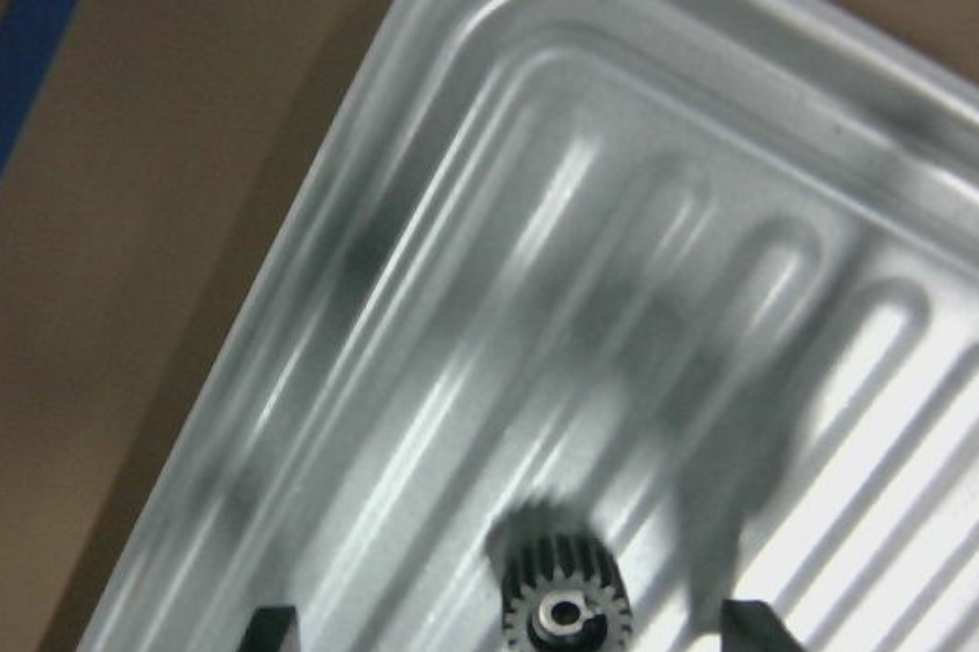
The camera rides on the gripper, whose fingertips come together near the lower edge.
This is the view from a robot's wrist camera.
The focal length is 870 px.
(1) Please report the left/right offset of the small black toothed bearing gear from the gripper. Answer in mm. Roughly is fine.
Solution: 9 mm right
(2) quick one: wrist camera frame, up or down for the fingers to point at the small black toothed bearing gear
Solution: up
